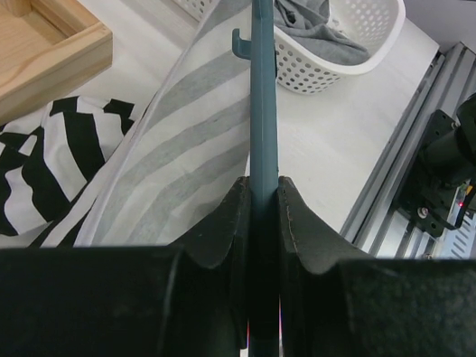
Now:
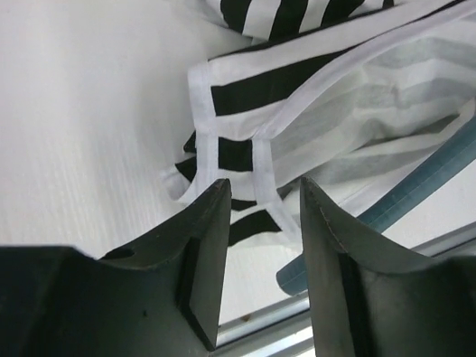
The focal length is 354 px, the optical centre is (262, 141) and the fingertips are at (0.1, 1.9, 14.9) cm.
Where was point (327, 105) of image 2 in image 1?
[136, 231]
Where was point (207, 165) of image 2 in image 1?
out of view
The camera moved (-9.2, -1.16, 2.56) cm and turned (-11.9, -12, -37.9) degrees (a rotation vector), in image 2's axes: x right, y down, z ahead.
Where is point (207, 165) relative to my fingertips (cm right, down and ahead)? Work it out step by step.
Match in image 1: out of view, so can't triangulate
Depth ~ 20.6 cm
Right of the camera = (x - centre x) * depth / focal length = (207 - 262) * 20.6 / 354 = -3.2 cm
Down from the camera = (y - centre y) * depth / focal length = (165 - 141) * 20.6 / 354 = 1.4 cm
From the fingertips = (right, down, depth) - fingertips = (-3.2, 1.4, 20.6) - (0.1, 1.9, 14.9) = (-3.3, -0.5, 5.7) cm
Is that point where the fingertips would close? no
